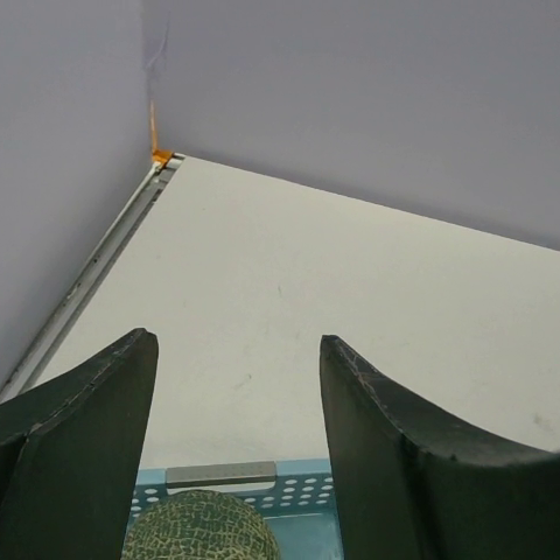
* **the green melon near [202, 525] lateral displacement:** Left: 2.6 cm
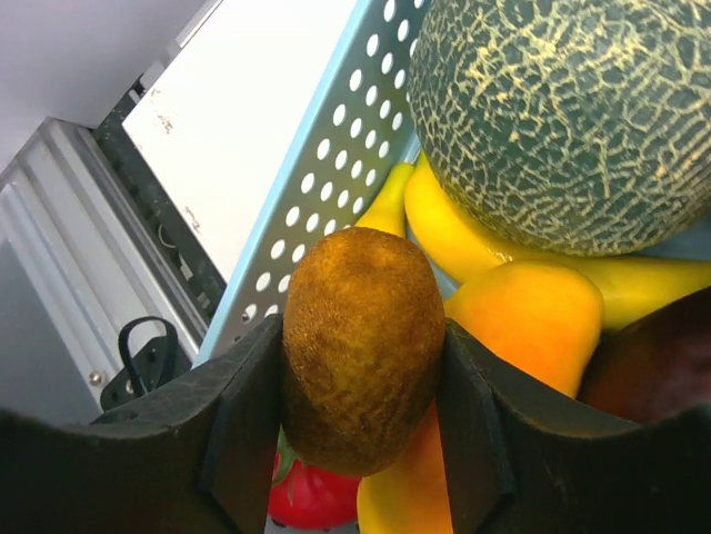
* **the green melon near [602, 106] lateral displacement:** Right: 5.9 cm
